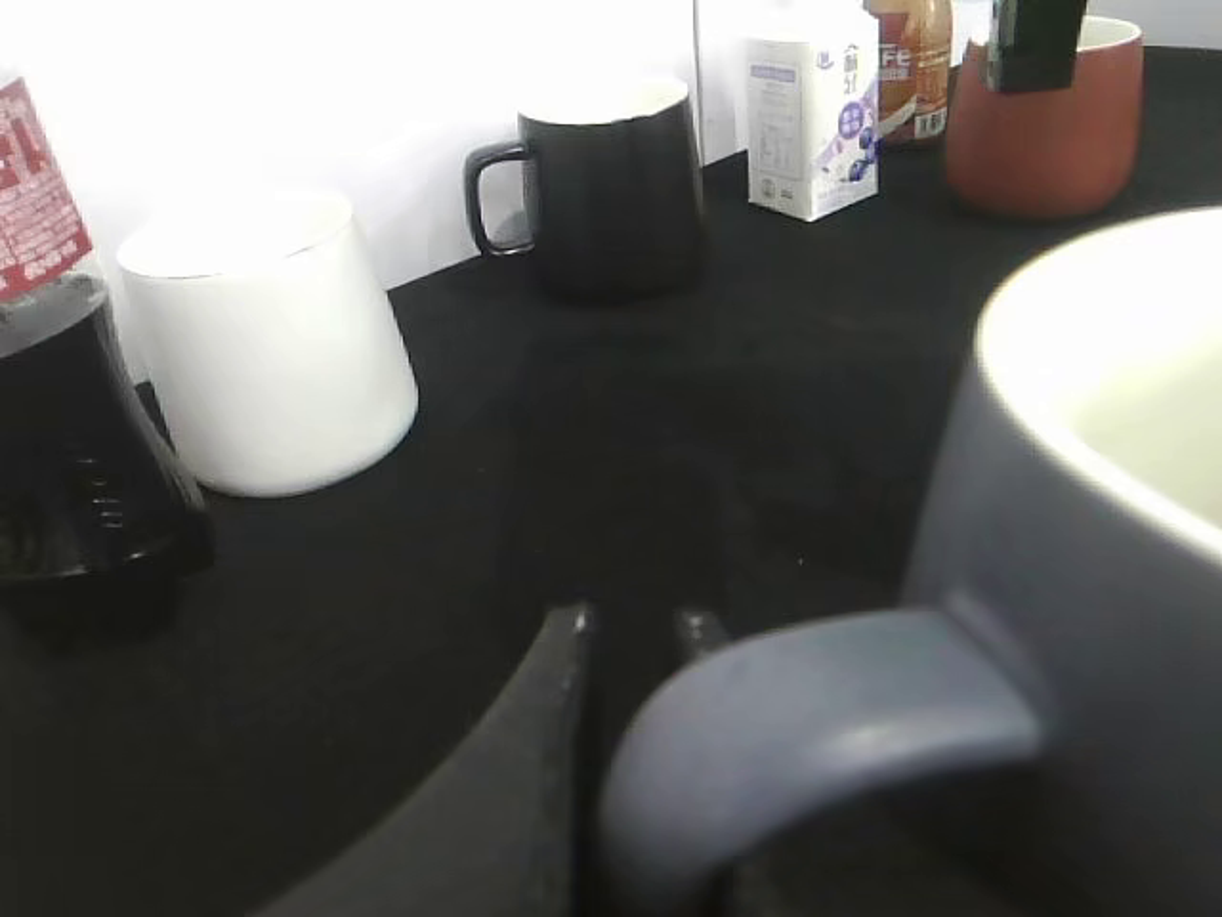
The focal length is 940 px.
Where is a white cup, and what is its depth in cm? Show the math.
Location: (270, 344)
Endpoints: (151, 378), (386, 296)
Size in pixels = √((386 - 151)² + (378 - 296)²) = 249 px
Actual size ≈ 8.2 cm
Distance from the camera = focal length × actual size / size in pixels = 940 × 8.2 / 249 = 31.0 cm
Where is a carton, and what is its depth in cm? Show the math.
Location: (812, 106)
Endpoints: (747, 118), (877, 115)
Size in pixels = √((877 - 747)² + (118 - 115)²) = 130 px
Actual size ≈ 6.7 cm
Distance from the camera = focal length × actual size / size in pixels = 940 × 6.7 / 130 = 48.4 cm
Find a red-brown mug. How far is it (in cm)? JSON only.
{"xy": [1041, 115], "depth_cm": 43.7}
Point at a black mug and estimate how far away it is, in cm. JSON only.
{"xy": [594, 182], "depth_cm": 41.7}
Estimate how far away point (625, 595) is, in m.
0.27
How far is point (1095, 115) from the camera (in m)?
0.43
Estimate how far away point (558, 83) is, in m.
0.50
